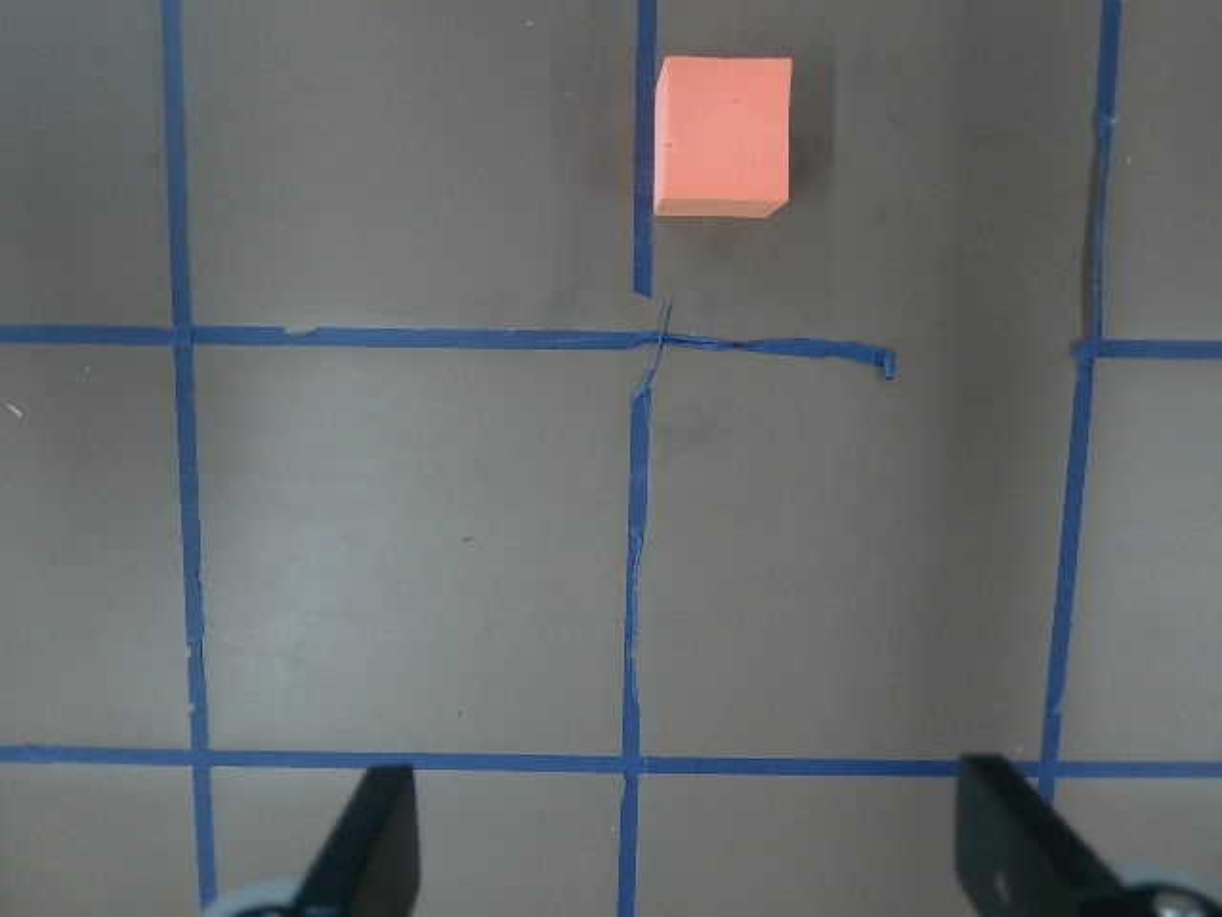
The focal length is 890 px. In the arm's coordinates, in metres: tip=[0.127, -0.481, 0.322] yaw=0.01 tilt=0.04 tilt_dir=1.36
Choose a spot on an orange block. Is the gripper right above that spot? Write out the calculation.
Orange block: at (722, 106)
Going straight down, the gripper lands at: (637, 526)
Offset right in the image ≈ 0.040 m
Offset up in the image ≈ 0.200 m
Image right, in the arm's axes = (cos(yaw), sin(yaw)) = (cos(0.01), sin(0.01)) = (1.000, 0.010)
Image up, in the arm's axes = (-sin(yaw), cos(yaw)) = (-0.010, 1.000)
Move = offset right * image right + offset up * image up = 0.040 * (1.000, 0.010) + 0.200 * (-0.010, 1.000) = (0.038, 0.200) m
New position = tip + move = (0.127, -0.481) + (0.038, 0.200) = (0.165, -0.281) m
Length of the move = sqrt(0.038^2 + 0.200^2) = 0.204 m
Lined up (within 0.02 m)? 0.204 >= 0.02, so no
